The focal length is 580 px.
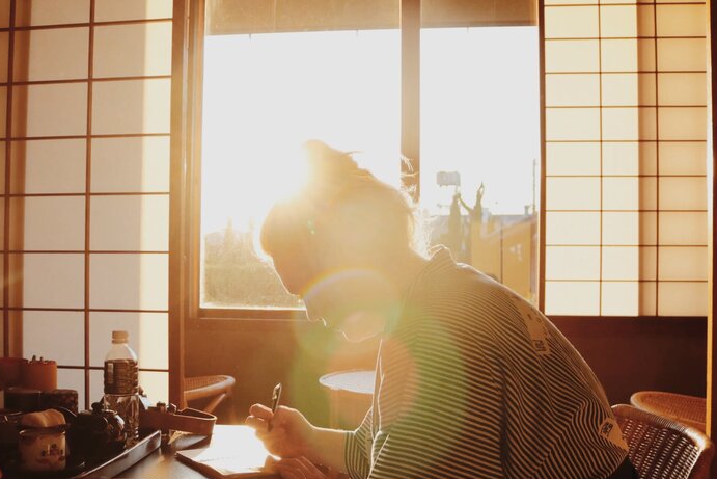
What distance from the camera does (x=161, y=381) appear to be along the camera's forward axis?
2.41 m

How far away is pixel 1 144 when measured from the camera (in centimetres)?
246

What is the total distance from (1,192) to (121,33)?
2.84ft

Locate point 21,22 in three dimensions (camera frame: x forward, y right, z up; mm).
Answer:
(2499, -1489, 957)

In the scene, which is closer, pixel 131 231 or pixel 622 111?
pixel 131 231

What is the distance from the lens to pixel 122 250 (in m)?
2.45

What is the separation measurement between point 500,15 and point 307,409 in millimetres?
3520

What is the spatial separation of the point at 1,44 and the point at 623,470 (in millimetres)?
2794

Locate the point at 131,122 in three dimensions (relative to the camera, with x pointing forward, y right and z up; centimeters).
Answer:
(248, -99, 51)

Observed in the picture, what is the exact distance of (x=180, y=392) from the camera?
227cm

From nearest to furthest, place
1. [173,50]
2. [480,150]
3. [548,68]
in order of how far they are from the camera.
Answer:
1. [173,50]
2. [548,68]
3. [480,150]

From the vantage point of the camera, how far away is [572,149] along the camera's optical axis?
12.8 feet

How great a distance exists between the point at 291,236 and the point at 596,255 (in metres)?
3.25

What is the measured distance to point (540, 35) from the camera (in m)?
3.87

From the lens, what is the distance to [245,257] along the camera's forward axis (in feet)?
14.6

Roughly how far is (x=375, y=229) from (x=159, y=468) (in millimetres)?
793

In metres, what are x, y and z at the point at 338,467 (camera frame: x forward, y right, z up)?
(1.48, -0.05, -0.58)

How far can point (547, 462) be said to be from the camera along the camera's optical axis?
99 centimetres

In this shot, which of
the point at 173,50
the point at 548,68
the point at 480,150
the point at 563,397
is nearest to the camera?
the point at 563,397

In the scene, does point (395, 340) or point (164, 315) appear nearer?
point (395, 340)

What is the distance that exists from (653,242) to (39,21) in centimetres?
378

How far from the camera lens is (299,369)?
3912mm

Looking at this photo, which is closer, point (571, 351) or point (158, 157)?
point (571, 351)
